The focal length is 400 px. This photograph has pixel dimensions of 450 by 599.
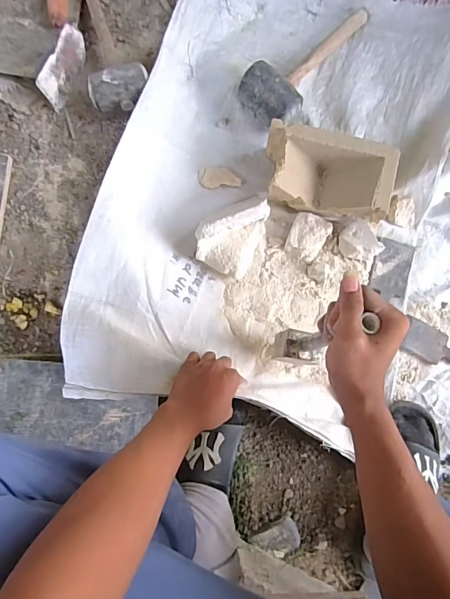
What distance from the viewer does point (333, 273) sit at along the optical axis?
2.206 ft

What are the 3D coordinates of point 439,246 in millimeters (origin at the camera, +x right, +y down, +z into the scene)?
(374, -90, 699)

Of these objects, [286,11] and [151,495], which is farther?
[286,11]

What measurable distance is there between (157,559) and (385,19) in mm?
900

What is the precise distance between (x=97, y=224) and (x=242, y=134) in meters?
0.296

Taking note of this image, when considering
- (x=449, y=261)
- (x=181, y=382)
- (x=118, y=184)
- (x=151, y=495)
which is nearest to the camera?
(x=151, y=495)

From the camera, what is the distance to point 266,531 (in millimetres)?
586

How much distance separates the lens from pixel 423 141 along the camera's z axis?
698mm

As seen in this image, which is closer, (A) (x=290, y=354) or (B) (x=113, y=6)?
(A) (x=290, y=354)

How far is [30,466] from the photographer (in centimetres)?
38.5

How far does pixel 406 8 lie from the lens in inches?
28.41

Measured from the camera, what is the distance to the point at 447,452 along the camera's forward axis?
651 mm

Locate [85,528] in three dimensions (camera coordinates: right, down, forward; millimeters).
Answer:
(-107, 177, 303)

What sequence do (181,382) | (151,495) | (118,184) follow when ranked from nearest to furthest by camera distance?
(151,495)
(181,382)
(118,184)

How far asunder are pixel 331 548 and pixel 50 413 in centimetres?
48.7

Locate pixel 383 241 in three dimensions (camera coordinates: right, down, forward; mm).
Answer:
(270, -96, 684)

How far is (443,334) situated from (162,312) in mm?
468

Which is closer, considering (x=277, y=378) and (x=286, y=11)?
(x=277, y=378)

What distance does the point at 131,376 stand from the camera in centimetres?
55.2

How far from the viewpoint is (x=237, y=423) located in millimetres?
578

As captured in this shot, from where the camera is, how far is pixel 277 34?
72.1 centimetres

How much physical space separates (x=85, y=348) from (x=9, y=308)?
16.4cm

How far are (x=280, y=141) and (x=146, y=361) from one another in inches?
15.37
